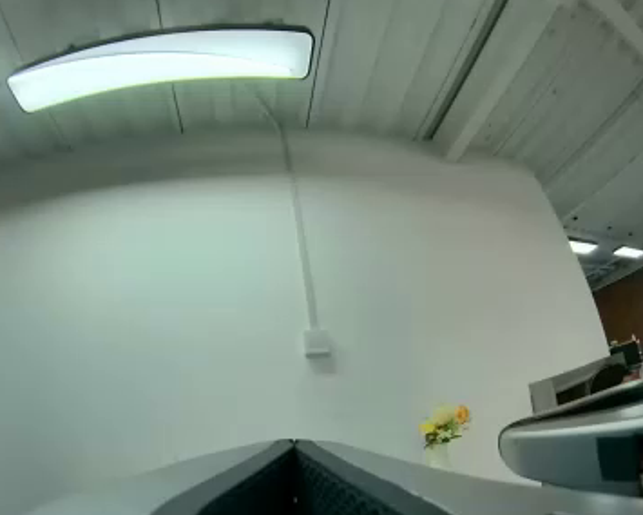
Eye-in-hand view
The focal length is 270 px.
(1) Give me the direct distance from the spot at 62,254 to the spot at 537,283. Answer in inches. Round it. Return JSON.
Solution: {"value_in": 98}
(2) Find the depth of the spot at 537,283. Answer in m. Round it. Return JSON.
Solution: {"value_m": 1.39}
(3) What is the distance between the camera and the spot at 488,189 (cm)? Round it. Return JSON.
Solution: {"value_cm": 172}
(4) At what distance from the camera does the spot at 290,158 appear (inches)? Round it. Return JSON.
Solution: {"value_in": 58}
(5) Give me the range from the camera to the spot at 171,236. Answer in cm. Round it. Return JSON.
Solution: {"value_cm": 111}
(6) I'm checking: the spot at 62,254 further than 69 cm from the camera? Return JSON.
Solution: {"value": true}
